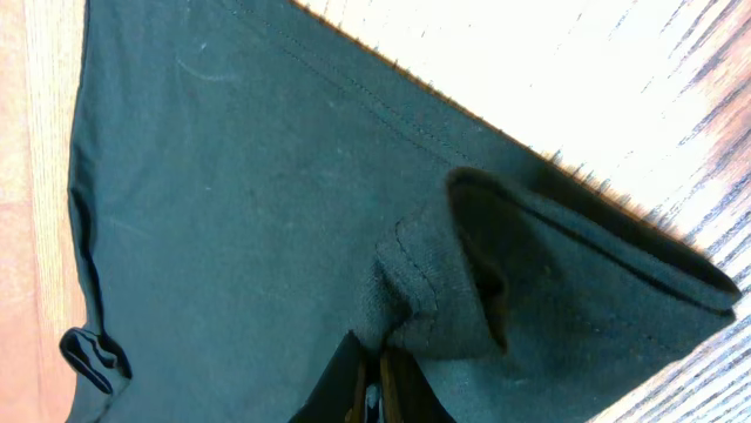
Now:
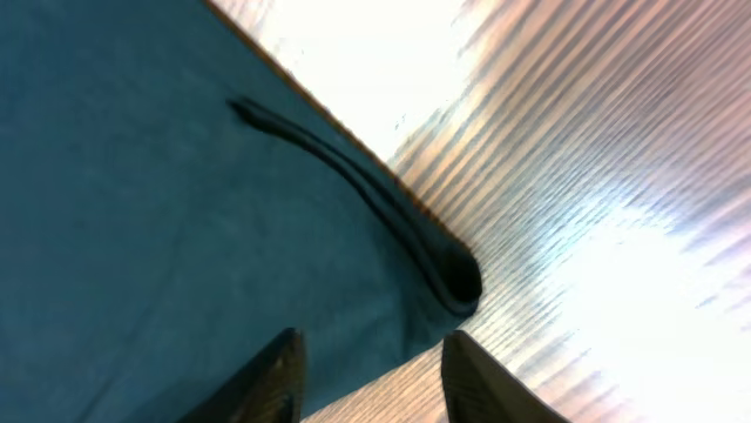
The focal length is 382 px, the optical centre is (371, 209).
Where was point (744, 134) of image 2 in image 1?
out of view
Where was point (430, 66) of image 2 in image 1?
[640, 145]
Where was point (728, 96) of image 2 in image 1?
out of view
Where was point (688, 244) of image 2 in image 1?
out of view
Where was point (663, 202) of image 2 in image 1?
out of view
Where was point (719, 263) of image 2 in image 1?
out of view
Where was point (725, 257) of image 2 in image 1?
out of view
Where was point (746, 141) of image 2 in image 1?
out of view
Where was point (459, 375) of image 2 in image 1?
on the gripper
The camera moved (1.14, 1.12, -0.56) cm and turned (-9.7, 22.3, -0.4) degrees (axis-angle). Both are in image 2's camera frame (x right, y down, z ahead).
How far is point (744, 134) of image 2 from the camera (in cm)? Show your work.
In image 1: out of view, so can't triangulate
Depth: about 12.0 cm
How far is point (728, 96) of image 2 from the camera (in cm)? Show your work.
In image 1: out of view, so can't triangulate
Depth: about 11.7 cm
